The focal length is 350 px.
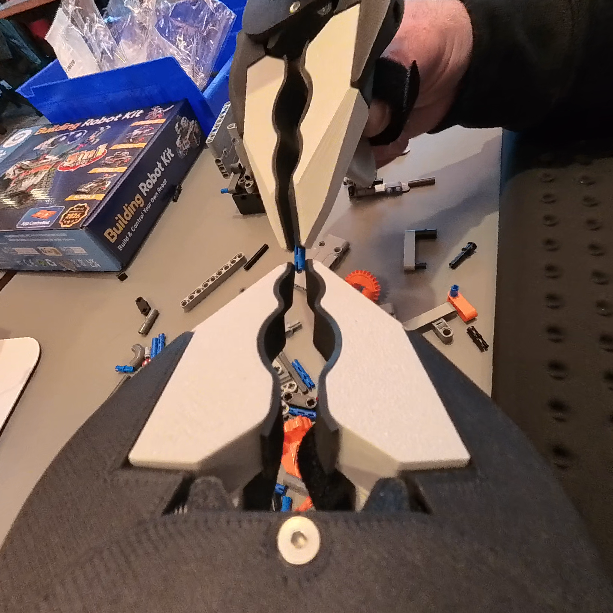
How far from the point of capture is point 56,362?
0.31 metres

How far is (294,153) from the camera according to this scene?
0.16m

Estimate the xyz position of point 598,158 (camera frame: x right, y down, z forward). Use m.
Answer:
(0.213, -0.108, 0.253)

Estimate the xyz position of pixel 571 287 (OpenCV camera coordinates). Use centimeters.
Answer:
(15.5, -1.1, 20.5)

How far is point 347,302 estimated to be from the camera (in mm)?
107

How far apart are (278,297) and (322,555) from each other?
7.3cm

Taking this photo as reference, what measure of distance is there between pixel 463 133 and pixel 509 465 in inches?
14.16

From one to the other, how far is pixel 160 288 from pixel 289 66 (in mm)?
231

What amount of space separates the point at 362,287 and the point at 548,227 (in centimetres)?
12.8

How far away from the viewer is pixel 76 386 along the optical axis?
0.933ft

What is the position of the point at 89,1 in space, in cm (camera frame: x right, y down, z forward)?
(-26.6, -37.4, 41.2)

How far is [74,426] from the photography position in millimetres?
264

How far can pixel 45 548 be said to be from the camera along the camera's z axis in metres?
0.05

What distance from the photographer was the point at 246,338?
0.303ft

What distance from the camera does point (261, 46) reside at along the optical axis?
174 mm

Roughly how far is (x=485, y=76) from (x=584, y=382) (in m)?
0.19

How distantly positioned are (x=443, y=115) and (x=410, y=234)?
0.276 feet

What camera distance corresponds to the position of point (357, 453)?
6.8cm
